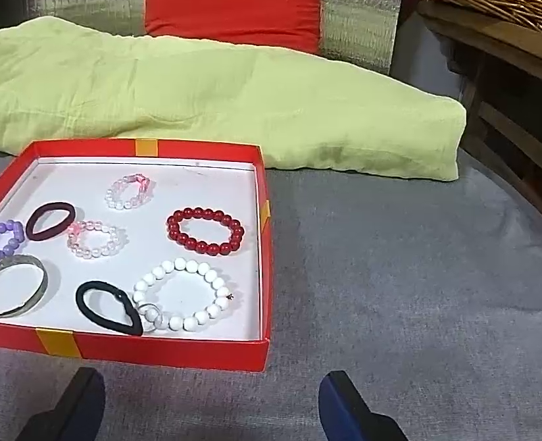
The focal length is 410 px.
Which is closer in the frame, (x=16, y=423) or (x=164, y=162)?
(x=16, y=423)

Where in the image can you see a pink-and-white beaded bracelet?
(128, 191)

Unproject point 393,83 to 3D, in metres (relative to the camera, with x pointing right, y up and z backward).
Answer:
(0.165, 0.183, -0.500)

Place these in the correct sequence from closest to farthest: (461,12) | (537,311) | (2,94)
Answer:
(537,311) → (2,94) → (461,12)

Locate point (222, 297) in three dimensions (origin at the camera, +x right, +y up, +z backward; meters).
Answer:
(-0.033, -0.052, -0.270)

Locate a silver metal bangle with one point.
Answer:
[10,289]

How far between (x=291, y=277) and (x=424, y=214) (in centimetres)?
20.6

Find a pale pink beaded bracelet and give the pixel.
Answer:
[97, 239]

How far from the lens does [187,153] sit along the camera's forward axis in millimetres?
433

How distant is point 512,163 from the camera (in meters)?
0.953

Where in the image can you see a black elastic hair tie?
(106, 307)

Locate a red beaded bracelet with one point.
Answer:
(204, 232)

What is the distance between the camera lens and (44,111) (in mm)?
407

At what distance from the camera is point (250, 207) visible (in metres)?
0.384

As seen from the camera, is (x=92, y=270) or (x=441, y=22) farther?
(x=441, y=22)

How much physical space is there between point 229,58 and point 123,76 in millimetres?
146

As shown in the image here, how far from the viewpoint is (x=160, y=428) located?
19.6 centimetres

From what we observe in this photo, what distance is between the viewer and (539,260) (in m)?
0.398

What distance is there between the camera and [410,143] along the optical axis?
46.3cm

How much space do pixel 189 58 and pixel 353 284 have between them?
14.19 inches

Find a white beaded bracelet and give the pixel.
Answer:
(183,295)

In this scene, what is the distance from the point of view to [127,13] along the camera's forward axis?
0.899 metres

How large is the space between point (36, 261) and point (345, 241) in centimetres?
26.9
